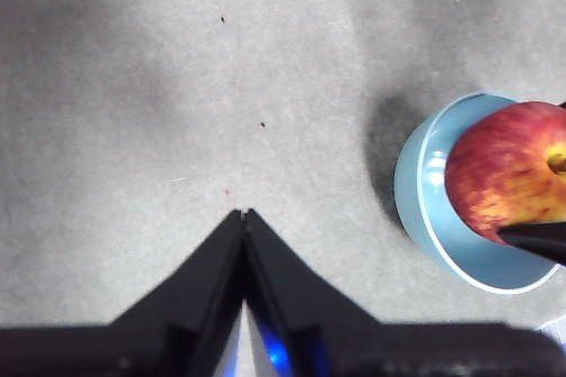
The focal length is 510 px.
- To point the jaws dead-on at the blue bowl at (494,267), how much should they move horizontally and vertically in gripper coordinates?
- Right by 6.1 inches, down by 4.9 inches.
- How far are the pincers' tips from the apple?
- 8.0 inches.
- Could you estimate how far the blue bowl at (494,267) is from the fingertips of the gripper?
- 10.0 inches.
